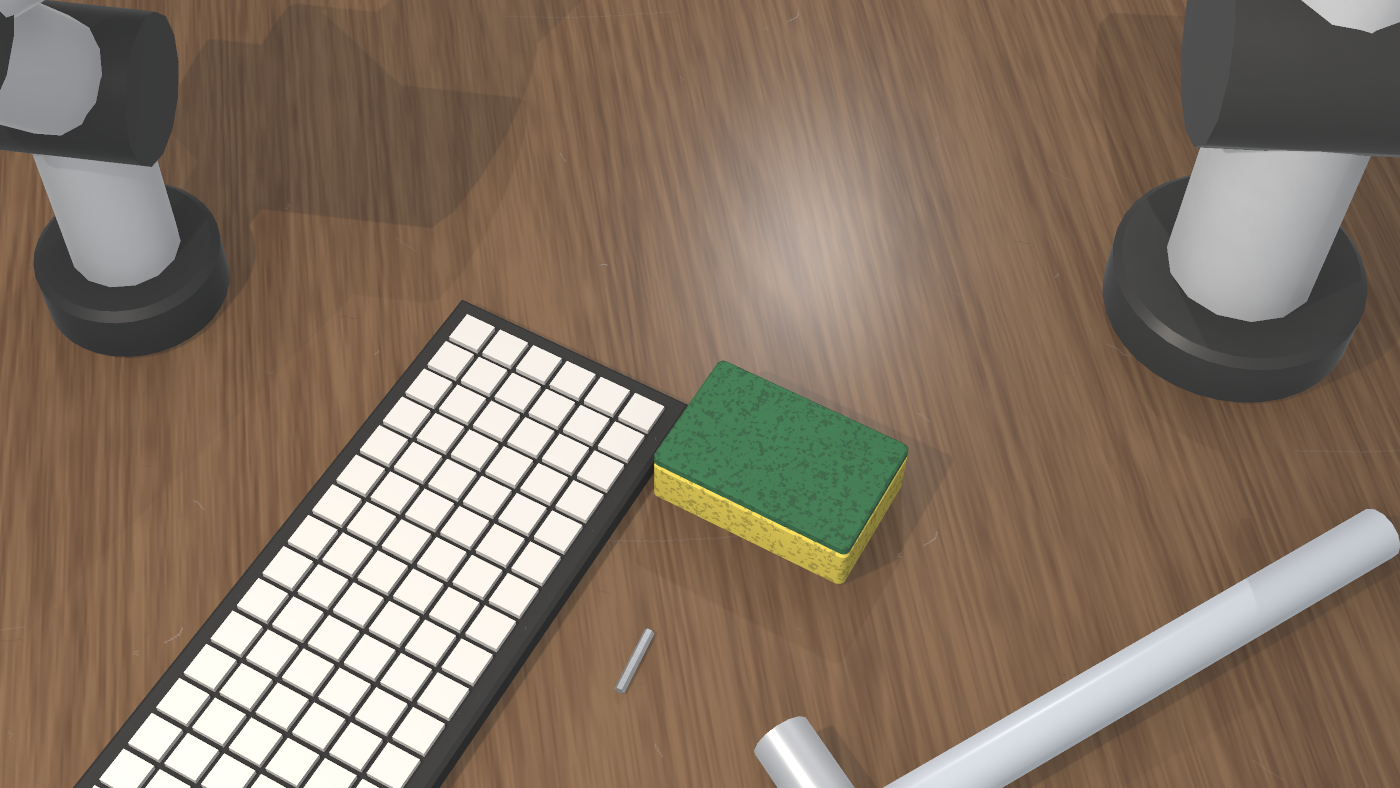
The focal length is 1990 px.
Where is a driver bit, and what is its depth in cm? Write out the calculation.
Position in the image: (634, 661)
Endpoints: (619, 691), (650, 630)
Size in the image = sqrt((650 - 619)^2 + (691 - 630)^2) = 68 px
True size: about 3.1 cm
Depth = focal length * true size / size in the image = 1990 * 3.1 / 68 = 90.7 cm
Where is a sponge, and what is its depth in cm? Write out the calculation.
Position in the image: (780, 471)
Endpoints: (678, 419), (881, 519)
Size in the image = sqrt((881 - 678)^2 + (519 - 419)^2) = 226 px
True size: about 10.4 cm
Depth = focal length * true size / size in the image = 1990 * 10.4 / 226 = 91.6 cm
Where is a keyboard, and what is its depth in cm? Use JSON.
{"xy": [405, 575], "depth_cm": 89.1}
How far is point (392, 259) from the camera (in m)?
1.014
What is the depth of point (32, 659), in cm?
87.8
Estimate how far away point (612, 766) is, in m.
0.855
